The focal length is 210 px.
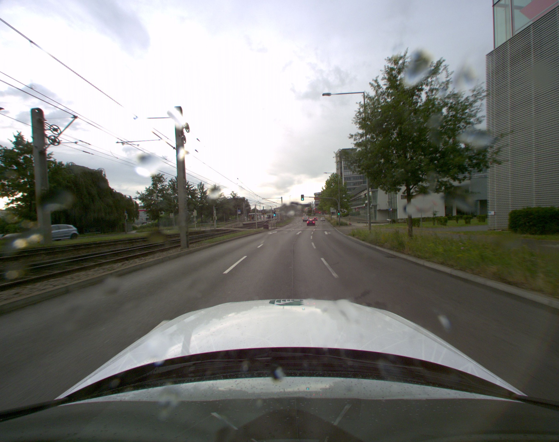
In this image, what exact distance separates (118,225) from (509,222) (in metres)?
51.1

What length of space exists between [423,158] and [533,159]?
11.6 meters

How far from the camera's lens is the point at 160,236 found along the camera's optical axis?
19.6m

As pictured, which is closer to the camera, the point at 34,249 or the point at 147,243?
the point at 34,249

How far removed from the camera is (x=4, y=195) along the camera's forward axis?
809 inches

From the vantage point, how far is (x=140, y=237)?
18.0 meters

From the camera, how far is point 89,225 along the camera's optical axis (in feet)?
107

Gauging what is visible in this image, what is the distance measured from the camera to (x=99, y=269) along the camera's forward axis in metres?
6.36

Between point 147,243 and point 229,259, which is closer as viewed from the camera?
point 229,259

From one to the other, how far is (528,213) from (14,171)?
133 ft

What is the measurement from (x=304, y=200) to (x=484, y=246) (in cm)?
3022

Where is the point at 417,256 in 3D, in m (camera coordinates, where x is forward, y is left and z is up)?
(7.72, -4.96, -1.35)

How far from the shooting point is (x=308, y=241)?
15.2 metres

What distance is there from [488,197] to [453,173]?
12219 mm

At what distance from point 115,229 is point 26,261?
1330 inches

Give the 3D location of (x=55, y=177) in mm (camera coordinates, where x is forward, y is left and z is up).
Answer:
(23103, 25114, 4650)

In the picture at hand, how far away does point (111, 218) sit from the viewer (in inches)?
1238

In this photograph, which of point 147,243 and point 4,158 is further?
point 4,158

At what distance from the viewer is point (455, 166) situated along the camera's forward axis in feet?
28.8

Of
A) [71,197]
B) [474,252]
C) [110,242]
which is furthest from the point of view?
[71,197]

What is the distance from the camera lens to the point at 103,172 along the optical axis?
3366cm

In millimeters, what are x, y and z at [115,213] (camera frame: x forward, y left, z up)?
(31055, 24913, 871)

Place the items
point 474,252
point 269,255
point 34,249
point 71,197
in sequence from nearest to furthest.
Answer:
point 474,252, point 269,255, point 34,249, point 71,197
